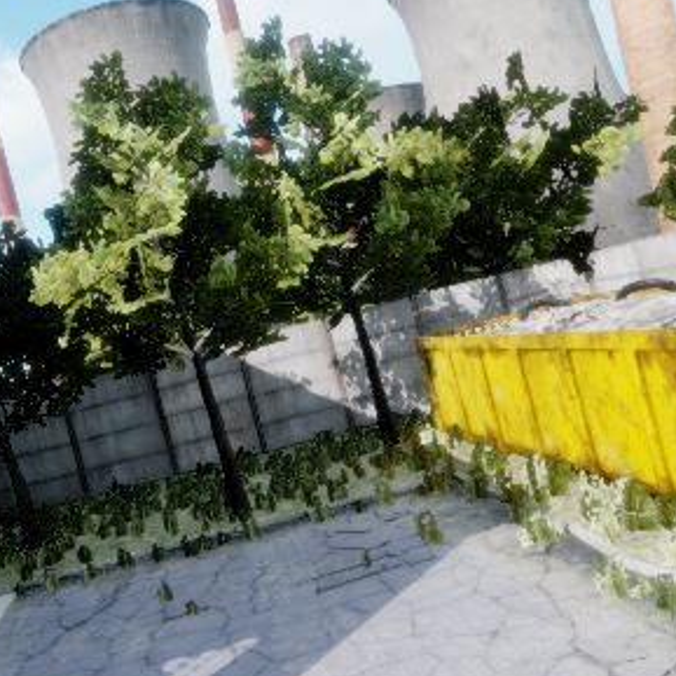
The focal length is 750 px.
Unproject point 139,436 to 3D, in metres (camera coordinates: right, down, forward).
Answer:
(-6.40, 3.15, 22.99)

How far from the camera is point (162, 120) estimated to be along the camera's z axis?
1557 centimetres

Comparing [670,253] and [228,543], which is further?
[670,253]

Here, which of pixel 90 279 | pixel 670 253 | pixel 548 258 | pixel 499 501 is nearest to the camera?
pixel 499 501

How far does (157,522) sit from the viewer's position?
17451mm

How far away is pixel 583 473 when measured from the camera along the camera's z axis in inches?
557

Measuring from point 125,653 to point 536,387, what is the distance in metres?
8.81

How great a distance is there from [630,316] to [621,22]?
202 ft

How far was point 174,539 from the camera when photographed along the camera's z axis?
15.6 m

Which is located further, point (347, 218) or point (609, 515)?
point (347, 218)

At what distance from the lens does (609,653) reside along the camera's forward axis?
787 centimetres

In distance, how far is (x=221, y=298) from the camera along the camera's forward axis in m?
15.9

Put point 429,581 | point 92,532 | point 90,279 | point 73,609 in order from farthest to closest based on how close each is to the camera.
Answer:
1. point 92,532
2. point 90,279
3. point 73,609
4. point 429,581

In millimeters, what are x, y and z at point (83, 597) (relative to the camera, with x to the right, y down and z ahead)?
(-4596, 4666, 12768)

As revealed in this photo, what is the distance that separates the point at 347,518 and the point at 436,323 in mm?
11615

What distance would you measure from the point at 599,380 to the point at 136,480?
1514cm

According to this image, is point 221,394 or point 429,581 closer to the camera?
point 429,581

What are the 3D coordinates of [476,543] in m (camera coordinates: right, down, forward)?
(1.94, 3.11, 11.87)

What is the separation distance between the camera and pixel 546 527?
36.4 feet

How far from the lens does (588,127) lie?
25165mm

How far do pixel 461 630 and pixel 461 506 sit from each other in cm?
495

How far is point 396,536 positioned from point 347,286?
8.96 m

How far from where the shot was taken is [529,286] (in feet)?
84.9
